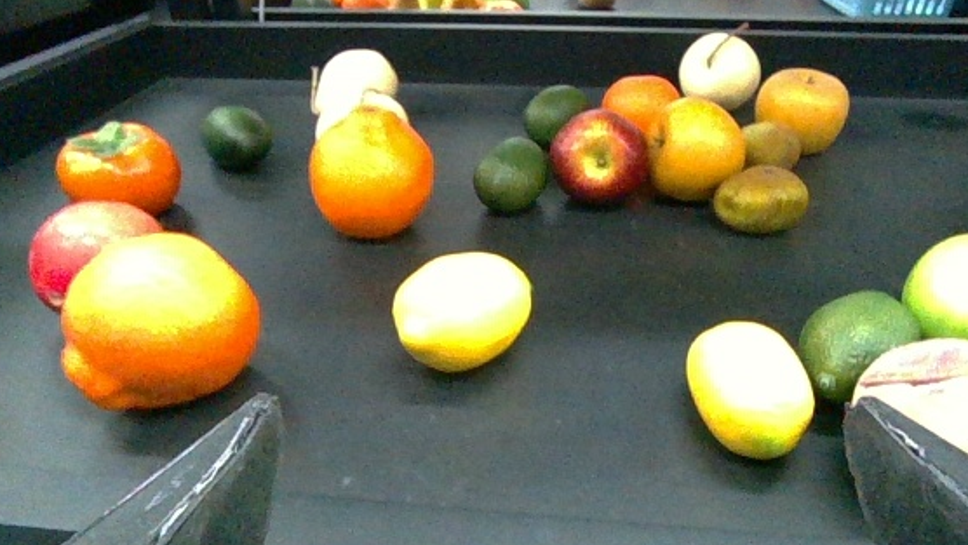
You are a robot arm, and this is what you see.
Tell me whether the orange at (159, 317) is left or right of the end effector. Left
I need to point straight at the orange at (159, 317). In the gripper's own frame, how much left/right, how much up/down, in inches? Left 7.2 in, down 5.1 in
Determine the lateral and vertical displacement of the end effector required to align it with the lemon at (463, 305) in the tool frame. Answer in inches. Left 1.2 in, down 6.0 in
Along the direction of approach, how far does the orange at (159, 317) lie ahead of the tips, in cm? 21.5 cm
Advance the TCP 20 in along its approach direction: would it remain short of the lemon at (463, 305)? No
